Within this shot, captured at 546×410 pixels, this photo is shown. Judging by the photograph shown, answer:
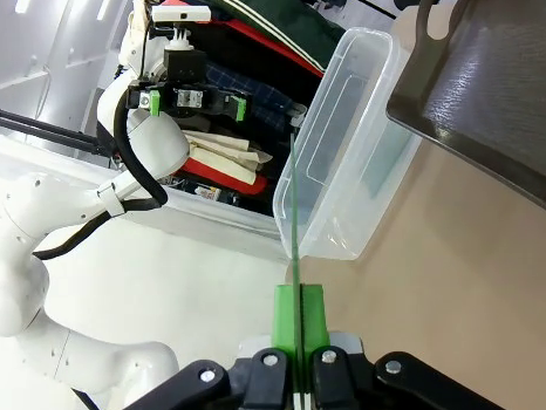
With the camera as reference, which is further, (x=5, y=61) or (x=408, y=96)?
(x=5, y=61)

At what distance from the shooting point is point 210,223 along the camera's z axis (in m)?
1.958

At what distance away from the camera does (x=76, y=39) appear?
4014 millimetres

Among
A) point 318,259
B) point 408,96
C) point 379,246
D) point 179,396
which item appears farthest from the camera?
point 318,259

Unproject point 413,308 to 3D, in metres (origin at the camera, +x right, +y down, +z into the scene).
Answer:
(0.158, 0.119, 0.455)

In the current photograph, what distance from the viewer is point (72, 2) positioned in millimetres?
3450

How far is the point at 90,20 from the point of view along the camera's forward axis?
13.877 ft

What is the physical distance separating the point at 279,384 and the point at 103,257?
1.792 m

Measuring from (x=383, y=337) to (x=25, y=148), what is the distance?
78.86 inches

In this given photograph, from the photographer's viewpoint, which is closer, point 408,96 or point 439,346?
point 439,346

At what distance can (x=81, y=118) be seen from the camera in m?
5.254

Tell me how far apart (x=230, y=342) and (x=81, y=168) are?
1075mm

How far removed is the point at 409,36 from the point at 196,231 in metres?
1.398

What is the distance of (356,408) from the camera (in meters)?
0.090

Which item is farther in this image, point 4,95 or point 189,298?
point 4,95

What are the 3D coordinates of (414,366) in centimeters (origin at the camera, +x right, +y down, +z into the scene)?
(3.7, 4.4, 10.4)

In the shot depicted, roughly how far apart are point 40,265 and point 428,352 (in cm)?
66.6

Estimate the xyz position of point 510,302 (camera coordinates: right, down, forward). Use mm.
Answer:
(206, 88, 324)

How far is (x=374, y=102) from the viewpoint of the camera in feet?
1.523

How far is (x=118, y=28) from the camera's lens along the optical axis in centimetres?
551.9

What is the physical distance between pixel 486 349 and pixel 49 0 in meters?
3.818

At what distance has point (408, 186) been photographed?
21.20 inches

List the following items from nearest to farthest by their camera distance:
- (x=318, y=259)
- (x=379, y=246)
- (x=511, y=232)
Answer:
(x=511, y=232)
(x=379, y=246)
(x=318, y=259)
